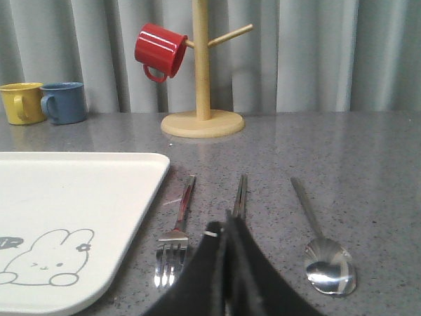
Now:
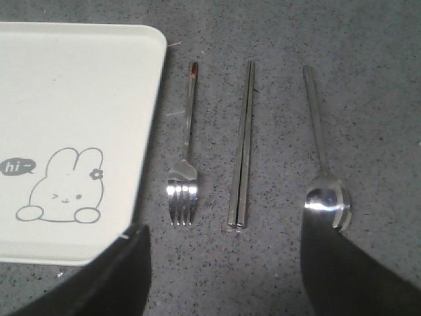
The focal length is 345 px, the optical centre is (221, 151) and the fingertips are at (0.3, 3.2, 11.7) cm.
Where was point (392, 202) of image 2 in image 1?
[400, 268]
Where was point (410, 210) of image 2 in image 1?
[420, 274]
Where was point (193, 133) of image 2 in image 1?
[187, 219]
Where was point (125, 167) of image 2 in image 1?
[115, 242]
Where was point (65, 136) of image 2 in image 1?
[60, 222]
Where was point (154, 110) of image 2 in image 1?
[151, 203]
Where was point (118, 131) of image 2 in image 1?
[114, 218]
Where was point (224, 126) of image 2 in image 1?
[219, 214]
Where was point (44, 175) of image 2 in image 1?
[29, 249]
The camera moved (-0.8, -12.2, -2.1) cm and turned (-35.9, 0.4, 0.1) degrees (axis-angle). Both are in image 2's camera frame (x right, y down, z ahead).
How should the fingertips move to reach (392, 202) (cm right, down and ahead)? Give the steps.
In image 1: (400, 268)
Lens distortion: small
With the camera's turn undone = (400, 268) rotated by (35.9, -0.4, -0.1) degrees = (395, 44)
Disparity in y = 44 - 202 = -158 px
Pixels from centre = 44 - 151 = -107 px
Depth = (focal length * move down - pixels from centre * move ahead) / disparity = (345 * (-12.2) - (-107) * (-2.1)) / (-158) = (-4209 - 224.7) / (-158) = -4433.7 / (-158) = 28.1 cm
Right of the camera = (x - centre x) * depth / focal length = (392 - 221) * 28.1 / 345 = 13.9 cm
Down from the camera = (y - centre y) * depth / focal length = (202 - 151) * 28.1 / 345 = 4.2 cm
From the fingertips = (right, down, depth) - fingertips = (13.9, 4.2, 28.1) - (0.3, 3.2, 11.7) = (13.6, 1.0, 16.4) cm
If I closed now, would that point be between the fingertips? no
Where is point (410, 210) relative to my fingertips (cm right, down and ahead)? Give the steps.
In image 1: (420, 274)
Lens distortion: small
With the camera's turn undone = (420, 274) rotated by (35.9, -0.4, -0.1) degrees = (413, 50)
Disparity in y = 50 - 210 = -160 px
Pixels from centre = 50 - 151 = -101 px
Depth = (focal length * move down - pixels from centre * move ahead) / disparity = (345 * (-12.2) - (-101) * (-2.1)) / (-160) = (-4209 - 212.1) / (-160) = -4421.1 / (-160) = 27.6 cm
Right of the camera ~ 15.0 cm
Down from the camera ~ 4.6 cm
From the fingertips = (right, down, depth) - fingertips = (15.0, 4.6, 27.6) - (0.3, 3.2, 11.7) = (14.7, 1.4, 15.9) cm
If I closed now, would that point be between the fingertips? no
